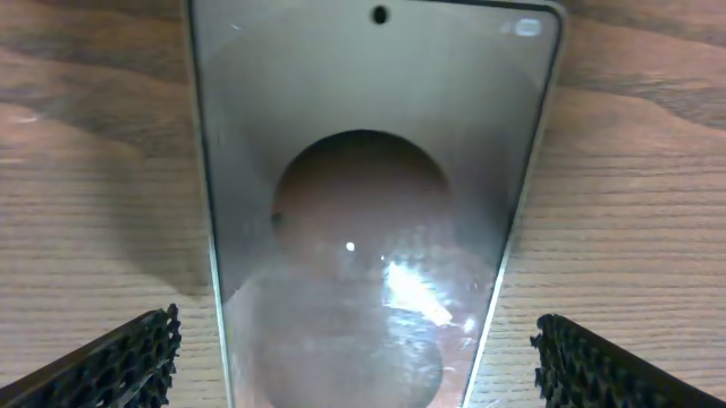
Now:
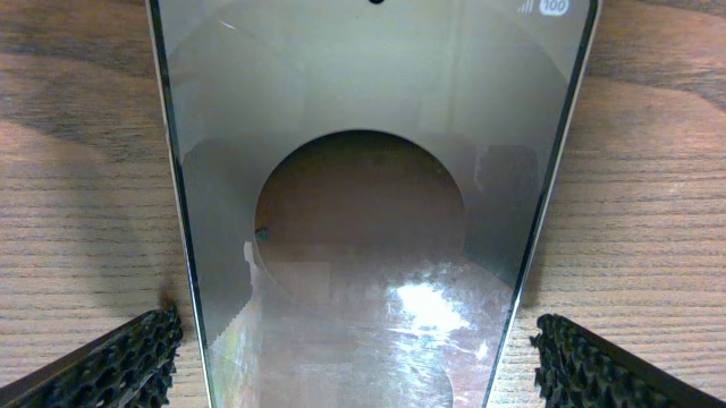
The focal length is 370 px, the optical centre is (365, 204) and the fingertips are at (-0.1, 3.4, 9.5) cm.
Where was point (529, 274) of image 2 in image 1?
[509, 259]
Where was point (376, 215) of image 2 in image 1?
[376, 205]
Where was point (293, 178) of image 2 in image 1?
[304, 172]
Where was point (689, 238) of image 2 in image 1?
[650, 226]
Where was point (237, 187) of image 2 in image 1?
[257, 176]
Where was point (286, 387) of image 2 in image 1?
[294, 358]
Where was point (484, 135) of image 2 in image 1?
[470, 135]
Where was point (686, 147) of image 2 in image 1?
[646, 147]
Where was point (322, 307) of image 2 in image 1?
[328, 284]
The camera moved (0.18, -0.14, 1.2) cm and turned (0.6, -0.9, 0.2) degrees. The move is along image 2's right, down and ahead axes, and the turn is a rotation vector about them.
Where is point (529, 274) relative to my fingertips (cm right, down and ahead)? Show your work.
Same point in image 1: (509, 259)
Lens distortion: small
With the camera's turn undone = (509, 259) rotated by (-0.6, 0.9, -0.2) degrees = (516, 263)
Parallax in x = 516 - 529 = -13 px
Pixels from centre = 516 - 365 = 151 px
Depth = (focal length * move right - pixels from centre * move ahead) / parallax = (370 * 0.18 - 151 * 1.2) / (-13) = (66.6 - 181.2) / (-13) = -114.6 / (-13) = 8.8 cm
Right of the camera = (x - centre x) * depth / focal length = (529 - 365) * 8.8 / 370 = 3.9 cm
Down from the camera = (y - centre y) * depth / focal length = (274 - 204) * 8.8 / 370 = 1.7 cm
Offset = (right, down, depth) - fingertips = (3.9, 1.7, 8.8) - (-0.1, 3.4, 9.5) = (4.0, -1.7, -0.7) cm
Is that point where the fingertips would close? no
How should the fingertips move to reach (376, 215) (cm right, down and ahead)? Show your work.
Same point in image 1: (376, 205)
Lens distortion: small
With the camera's turn undone = (376, 205) rotated by (-0.6, 0.9, -0.2) degrees = (382, 209)
Parallax in x = 382 - 376 = 6 px, too small to triangulate
Depth ~ 8.5 cm
Right of the camera = (x - centre x) * depth / focal length = (376 - 365) * 8.5 / 370 = 0.3 cm
Down from the camera = (y - centre y) * depth / focal length = (215 - 204) * 8.5 / 370 = 0.3 cm
Offset = (right, down, depth) - fingertips = (0.3, 0.3, 8.5) - (-0.1, 3.4, 9.5) = (0.4, -3.1, -1.0) cm
Is that point where the fingertips would close? no
